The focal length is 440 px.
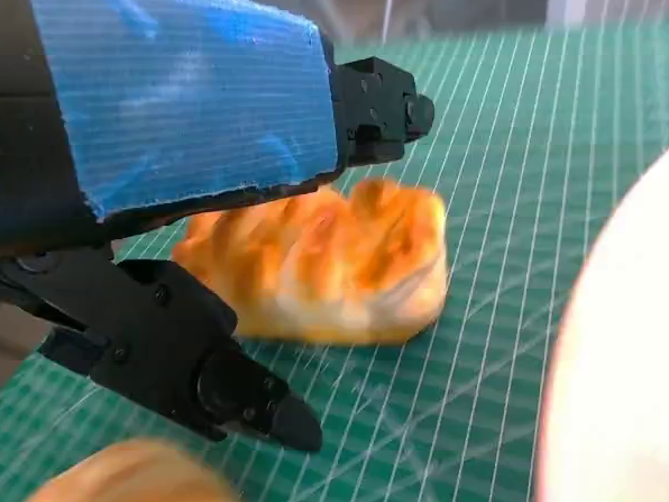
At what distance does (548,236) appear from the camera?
7.14 inches

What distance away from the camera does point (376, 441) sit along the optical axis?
0.475 ft

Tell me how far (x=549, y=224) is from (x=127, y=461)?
6.98 inches

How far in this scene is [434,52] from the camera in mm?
313

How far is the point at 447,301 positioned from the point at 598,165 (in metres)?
0.100

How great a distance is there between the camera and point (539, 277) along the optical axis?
170mm

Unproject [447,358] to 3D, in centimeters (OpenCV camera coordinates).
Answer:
(4.1, 3.9, 15.8)

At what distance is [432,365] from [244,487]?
0.077 m

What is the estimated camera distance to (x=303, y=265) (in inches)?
5.87

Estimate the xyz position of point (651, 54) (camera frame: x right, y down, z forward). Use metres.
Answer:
(0.177, -0.110, 0.244)

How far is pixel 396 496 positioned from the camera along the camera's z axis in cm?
13.2

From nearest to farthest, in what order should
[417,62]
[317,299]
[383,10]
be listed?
[317,299], [417,62], [383,10]

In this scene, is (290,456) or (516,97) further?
(516,97)

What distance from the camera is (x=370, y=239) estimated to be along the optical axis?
0.501ft

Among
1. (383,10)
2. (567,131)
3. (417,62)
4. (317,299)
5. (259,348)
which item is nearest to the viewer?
(317,299)

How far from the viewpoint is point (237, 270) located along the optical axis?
0.156 metres

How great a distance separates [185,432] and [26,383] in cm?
9.4

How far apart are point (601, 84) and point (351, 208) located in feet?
0.575

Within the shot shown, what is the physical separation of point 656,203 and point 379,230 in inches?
3.67

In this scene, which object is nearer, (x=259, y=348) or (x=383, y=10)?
(x=259, y=348)

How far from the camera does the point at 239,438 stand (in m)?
0.159

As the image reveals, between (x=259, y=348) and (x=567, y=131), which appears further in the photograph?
(x=567, y=131)

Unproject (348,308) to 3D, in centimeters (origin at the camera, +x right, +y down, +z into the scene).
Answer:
(0.5, 1.9, 14.9)
